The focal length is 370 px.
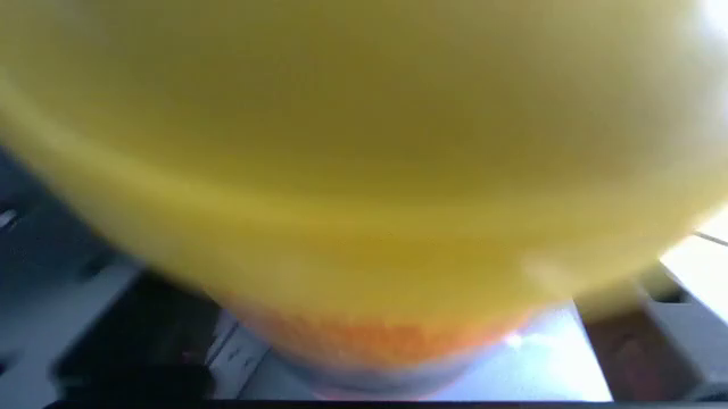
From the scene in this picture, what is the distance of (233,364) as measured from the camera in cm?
16.5
